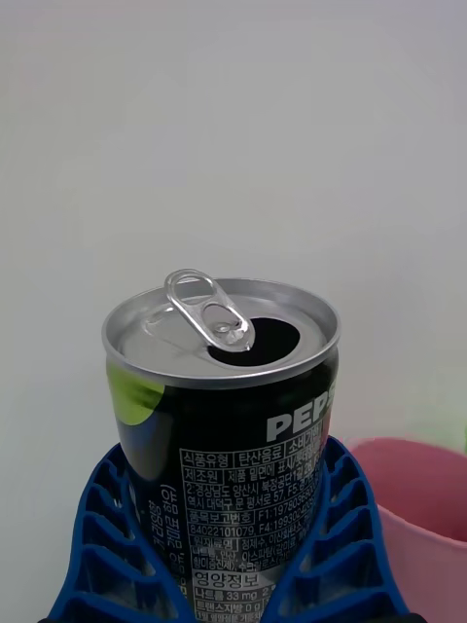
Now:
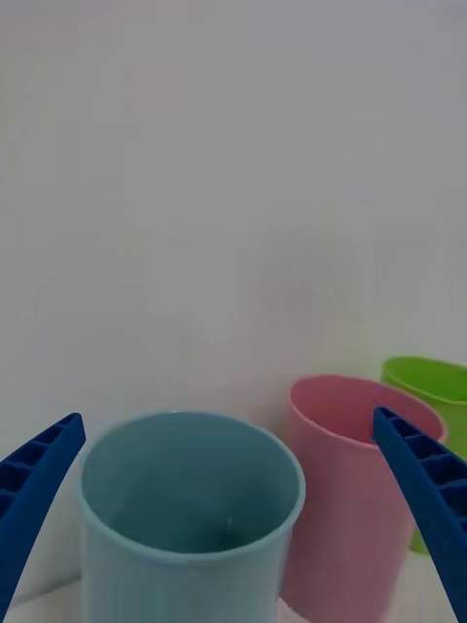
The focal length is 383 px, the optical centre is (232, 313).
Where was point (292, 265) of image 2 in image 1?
[355, 314]
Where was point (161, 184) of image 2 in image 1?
[212, 235]
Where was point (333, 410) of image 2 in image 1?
[403, 479]
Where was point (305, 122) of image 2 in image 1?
[368, 165]
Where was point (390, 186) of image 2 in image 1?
out of view
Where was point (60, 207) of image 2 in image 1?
[115, 260]
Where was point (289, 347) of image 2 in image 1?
[352, 402]
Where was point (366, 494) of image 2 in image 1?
[437, 598]
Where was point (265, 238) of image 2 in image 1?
[323, 287]
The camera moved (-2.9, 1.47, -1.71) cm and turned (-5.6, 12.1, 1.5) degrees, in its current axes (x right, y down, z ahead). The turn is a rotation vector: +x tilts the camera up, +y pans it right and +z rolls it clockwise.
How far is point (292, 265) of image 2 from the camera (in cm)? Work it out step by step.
In image 1: (355, 314)
Lens distortion: small
With the camera's turn undone = (355, 314) rotated by (5.6, -12.1, -1.5) degrees = (270, 275)
Parallax in x = 270 - 292 = -22 px
Pixels from centre = 270 - 232 = 38 px
Depth = (focal length × move right - pixels from centre × move ahead) / parallax = (383 × (-2.9) - 38 × (-1.71)) / (-22) = (-1110.7 - (-64.98)) / (-22) = -1045.72 / (-22) = 47.5 cm
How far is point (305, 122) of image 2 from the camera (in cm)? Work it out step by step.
In image 1: (368, 165)
Lens distortion: small
With the camera's turn undone = (368, 165) rotated by (5.6, -12.1, -1.5) degrees = (282, 126)
Parallax in x = 282 - 305 = -23 px
Pixels from centre = 282 - 232 = 50 px
Depth = (focal length × move right - pixels from centre × move ahead) / parallax = (383 × (-2.9) - 50 × (-1.71)) / (-23) = (-1110.7 - (-85.5)) / (-23) = -1025.2 / (-23) = 44.6 cm
